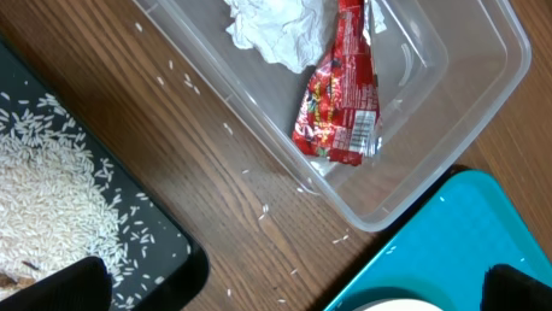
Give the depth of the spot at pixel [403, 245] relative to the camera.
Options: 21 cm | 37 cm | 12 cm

37 cm

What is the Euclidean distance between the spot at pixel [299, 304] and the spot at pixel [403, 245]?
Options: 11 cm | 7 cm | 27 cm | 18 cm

11 cm

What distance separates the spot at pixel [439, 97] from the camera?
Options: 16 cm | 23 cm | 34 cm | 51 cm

34 cm

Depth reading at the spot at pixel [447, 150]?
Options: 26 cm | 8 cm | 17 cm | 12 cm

26 cm

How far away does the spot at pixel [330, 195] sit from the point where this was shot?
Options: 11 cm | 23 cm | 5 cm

23 cm

